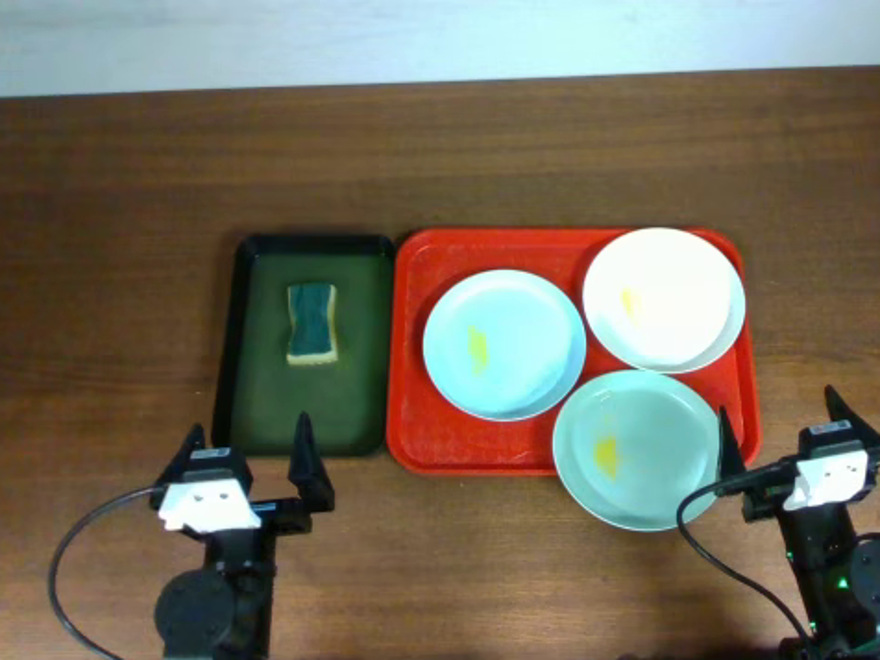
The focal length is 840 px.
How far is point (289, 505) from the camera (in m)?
0.698
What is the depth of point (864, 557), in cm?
60.4
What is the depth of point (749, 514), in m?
0.729
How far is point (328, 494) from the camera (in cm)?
73.8
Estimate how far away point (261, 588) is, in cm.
68.3
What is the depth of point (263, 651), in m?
0.664
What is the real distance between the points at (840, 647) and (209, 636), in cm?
45.9
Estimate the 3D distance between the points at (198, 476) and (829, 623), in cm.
55.0
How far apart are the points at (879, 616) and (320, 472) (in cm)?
46.1
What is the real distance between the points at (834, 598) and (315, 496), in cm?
42.4
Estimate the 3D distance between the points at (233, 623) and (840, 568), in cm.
44.1
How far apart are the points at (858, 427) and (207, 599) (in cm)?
53.9
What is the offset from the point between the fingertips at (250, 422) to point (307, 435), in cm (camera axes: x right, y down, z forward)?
5.4, 1.1, -1.0
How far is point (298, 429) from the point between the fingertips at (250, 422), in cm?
5.7
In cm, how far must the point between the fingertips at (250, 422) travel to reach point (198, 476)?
6.7
